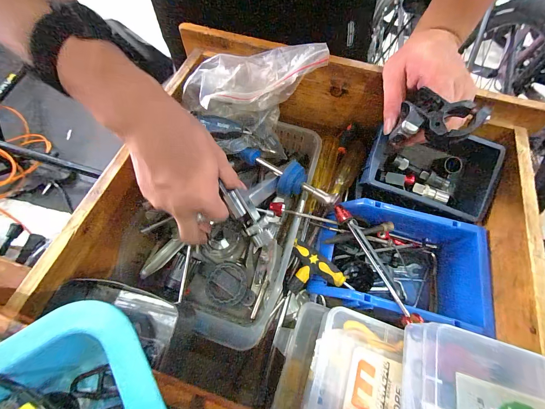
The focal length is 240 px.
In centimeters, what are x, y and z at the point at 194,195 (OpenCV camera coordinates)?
(-6.9, -0.8, 21.6)

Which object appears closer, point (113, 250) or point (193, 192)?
point (193, 192)

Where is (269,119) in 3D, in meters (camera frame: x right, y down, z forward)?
(-0.004, -0.125, 0.357)

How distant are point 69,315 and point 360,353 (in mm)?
213

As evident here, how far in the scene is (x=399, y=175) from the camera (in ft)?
1.02

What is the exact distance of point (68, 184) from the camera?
1.06 m

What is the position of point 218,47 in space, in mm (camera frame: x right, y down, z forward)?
(-74, -214, 330)

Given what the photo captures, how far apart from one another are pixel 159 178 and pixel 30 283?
0.14 meters

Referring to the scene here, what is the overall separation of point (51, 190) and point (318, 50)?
4.122 feet

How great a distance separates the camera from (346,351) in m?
0.21

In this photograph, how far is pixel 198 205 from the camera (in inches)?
8.67

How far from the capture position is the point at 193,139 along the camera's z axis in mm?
209

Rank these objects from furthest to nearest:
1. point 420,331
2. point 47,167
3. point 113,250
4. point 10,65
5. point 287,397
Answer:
point 10,65 → point 47,167 → point 113,250 → point 287,397 → point 420,331

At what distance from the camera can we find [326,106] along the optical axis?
34.4 cm

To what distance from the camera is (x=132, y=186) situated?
277 mm

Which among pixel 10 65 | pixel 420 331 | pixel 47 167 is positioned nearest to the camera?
pixel 420 331

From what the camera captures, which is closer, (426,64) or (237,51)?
(426,64)

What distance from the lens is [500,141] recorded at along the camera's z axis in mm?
294

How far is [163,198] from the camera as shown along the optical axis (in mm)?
217

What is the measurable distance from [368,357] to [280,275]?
0.369 feet

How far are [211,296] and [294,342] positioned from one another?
11.5cm

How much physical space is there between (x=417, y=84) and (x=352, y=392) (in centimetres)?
29.2

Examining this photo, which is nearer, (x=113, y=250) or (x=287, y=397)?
(x=287, y=397)
